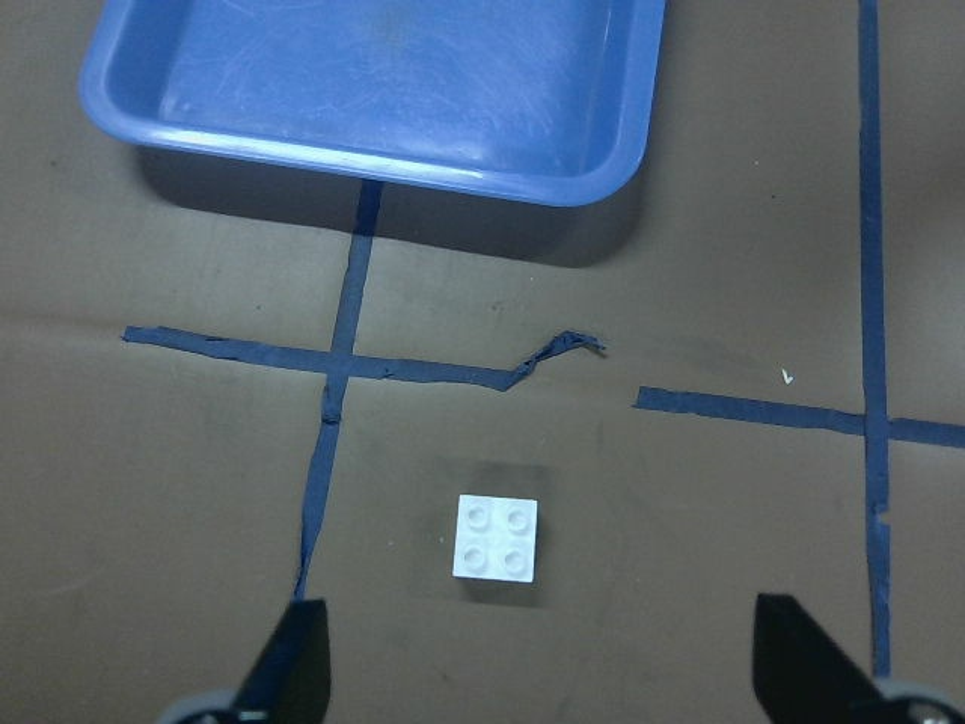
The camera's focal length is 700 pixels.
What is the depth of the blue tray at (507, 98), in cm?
31.7
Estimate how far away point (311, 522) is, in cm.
30.3
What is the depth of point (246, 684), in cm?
11.5
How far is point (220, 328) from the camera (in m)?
0.33
